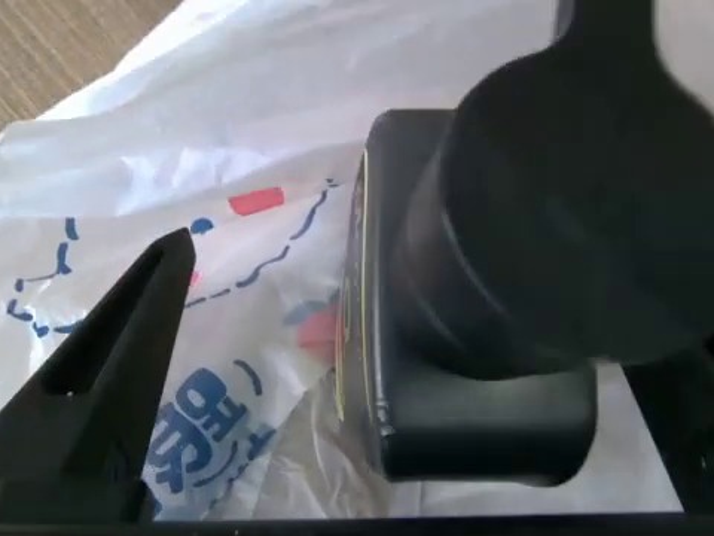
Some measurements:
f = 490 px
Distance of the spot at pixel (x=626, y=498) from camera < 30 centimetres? yes
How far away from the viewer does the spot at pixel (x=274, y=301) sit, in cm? about 15.8 centimetres
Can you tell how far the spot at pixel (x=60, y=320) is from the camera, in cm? about 15.1 centimetres
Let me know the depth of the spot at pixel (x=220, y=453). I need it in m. about 0.148 metres
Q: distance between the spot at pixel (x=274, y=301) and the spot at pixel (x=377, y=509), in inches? about 2.8 inches
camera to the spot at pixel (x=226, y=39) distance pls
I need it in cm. about 18.4 centimetres
